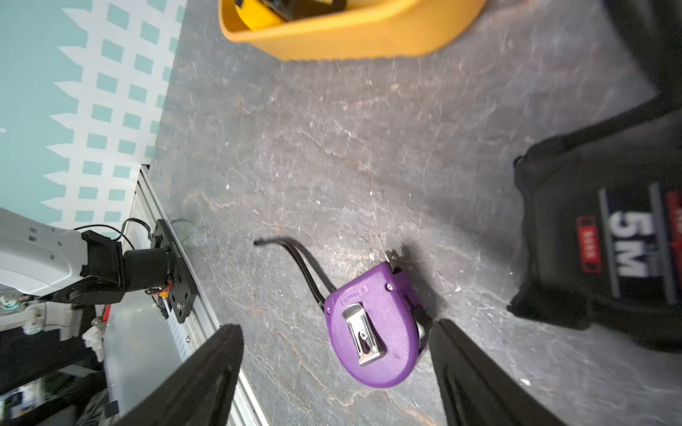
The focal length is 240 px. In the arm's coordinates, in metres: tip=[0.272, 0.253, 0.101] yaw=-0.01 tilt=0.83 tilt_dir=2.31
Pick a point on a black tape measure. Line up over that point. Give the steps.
Black tape measure: pixel (605, 251)
Where the gripper would land: (402, 303)
Offset right in the picture: about 0.086 m
Offset up in the picture: about 0.035 m
Picture right, in the arm's axes = (cos(yaw), sin(yaw)) = (cos(-0.01), sin(-0.01)) = (1.000, -0.010)
Picture up, in the arm's axes = (-sin(yaw), cos(yaw)) = (0.010, 1.000)
Move = offset right * picture right + offset up * picture up = 0.086 * (1.000, -0.010) + 0.035 * (0.010, 1.000) = (0.086, 0.034) m
Goal = tip + move = (0.272, 0.253) + (0.086, 0.034) = (0.358, 0.287) m
Distance to move = sqrt(0.086^2 + 0.034^2) = 0.092 m
Already lined up (within 0.02 m)? 0.092 >= 0.02, so no
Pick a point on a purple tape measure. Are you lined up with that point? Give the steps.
Purple tape measure: pixel (373, 332)
Where the gripper would land: (402, 303)
Offset right in the picture: about -0.019 m
Offset up in the picture: about -0.020 m
Picture right, in the arm's axes = (cos(yaw), sin(yaw)) = (cos(-0.01), sin(-0.01)) = (1.000, -0.010)
Picture up, in the arm's axes = (-sin(yaw), cos(yaw)) = (0.010, 1.000)
Move = offset right * picture right + offset up * picture up = -0.019 * (1.000, -0.010) + (-0.020) * (0.010, 1.000) = (-0.019, -0.020) m
Goal = tip + move = (0.272, 0.253) + (-0.019, -0.020) = (0.253, 0.233) m
Distance to move = sqrt((-0.019)^2 + (-0.020)^2) = 0.028 m
Lined up (within 0.02 m)? 0.028 >= 0.02, so no
